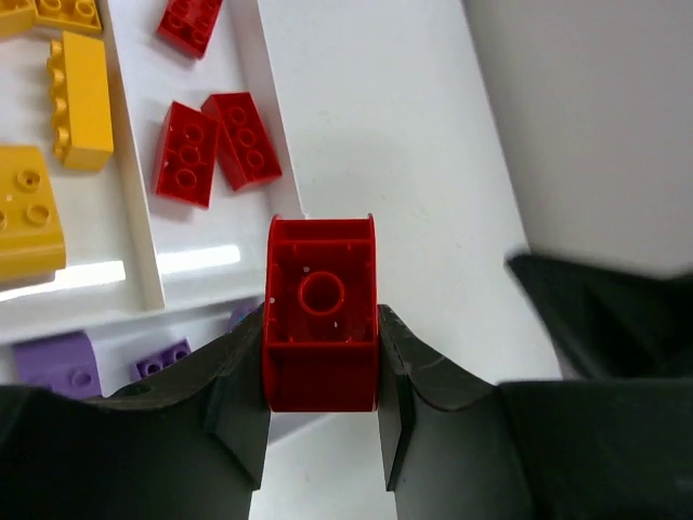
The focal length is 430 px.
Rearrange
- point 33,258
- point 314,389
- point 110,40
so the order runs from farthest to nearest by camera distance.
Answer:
point 110,40 → point 33,258 → point 314,389

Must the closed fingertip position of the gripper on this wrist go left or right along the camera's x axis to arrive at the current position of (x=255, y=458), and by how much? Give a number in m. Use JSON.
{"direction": "left", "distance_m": 0.017}

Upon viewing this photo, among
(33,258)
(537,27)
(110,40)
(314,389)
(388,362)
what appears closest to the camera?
(388,362)

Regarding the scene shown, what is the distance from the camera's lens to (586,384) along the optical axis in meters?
0.04

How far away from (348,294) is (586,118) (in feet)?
1.88

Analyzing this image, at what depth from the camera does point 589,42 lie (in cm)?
54.6

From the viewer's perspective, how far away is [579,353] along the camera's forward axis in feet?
0.65

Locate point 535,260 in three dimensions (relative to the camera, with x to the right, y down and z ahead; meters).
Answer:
(0.092, -0.003, 0.209)

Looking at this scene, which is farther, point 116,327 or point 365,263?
point 116,327

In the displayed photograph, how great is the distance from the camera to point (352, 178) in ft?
1.28

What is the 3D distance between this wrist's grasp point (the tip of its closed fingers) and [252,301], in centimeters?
14.5

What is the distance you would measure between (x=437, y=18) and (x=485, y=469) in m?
0.62

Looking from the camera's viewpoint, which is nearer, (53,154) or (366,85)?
(53,154)

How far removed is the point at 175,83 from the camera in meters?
0.28

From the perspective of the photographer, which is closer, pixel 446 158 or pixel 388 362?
pixel 388 362

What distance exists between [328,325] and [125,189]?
0.19 meters

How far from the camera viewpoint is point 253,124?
295mm

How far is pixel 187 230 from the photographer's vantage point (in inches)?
10.73

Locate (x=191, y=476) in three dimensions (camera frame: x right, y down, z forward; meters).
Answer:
(-0.024, 0.032, 0.064)

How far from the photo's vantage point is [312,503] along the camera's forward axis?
0.992 feet

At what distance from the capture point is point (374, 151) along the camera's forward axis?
41.7 centimetres

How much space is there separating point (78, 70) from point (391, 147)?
287 millimetres

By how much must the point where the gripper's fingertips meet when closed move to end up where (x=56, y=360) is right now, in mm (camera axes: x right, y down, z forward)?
(-134, 29, 51)

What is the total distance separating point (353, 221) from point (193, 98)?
0.21 m

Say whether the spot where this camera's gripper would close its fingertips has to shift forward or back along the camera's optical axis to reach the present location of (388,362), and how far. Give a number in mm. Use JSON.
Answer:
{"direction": "back", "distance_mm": 48}

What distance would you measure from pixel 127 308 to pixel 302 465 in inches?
6.46

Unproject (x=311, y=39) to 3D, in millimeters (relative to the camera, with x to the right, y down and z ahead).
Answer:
(-34, -208, 386)
